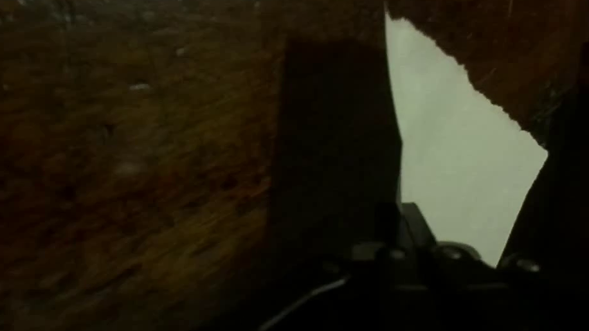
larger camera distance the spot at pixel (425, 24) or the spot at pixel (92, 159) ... the spot at pixel (425, 24)
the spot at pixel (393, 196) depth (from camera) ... 24.0 centimetres
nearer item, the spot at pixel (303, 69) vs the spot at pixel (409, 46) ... the spot at pixel (303, 69)
